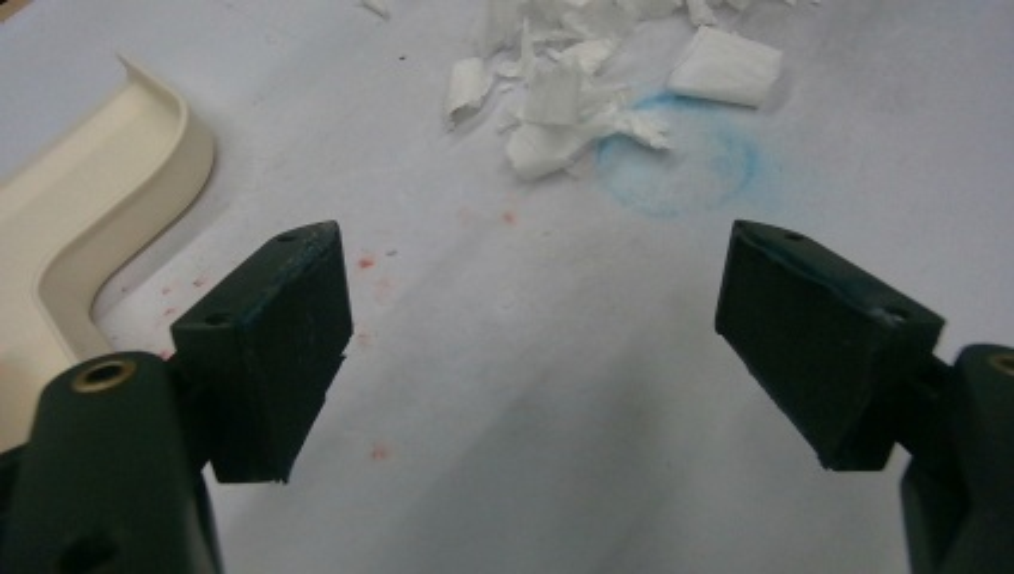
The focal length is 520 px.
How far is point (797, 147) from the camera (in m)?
0.146
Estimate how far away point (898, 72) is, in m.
0.152
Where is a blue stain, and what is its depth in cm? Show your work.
Pixel: (666, 185)
Endpoints: (600, 180), (745, 132)
Span in pixels = √((745 − 600)² + (180 − 132)²) = 153 px
True span ≈ 4.5 cm
Depth = focal length × true span / span in pixels = 520 × 4.5 / 153 = 15.3 cm
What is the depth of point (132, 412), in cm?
6.2
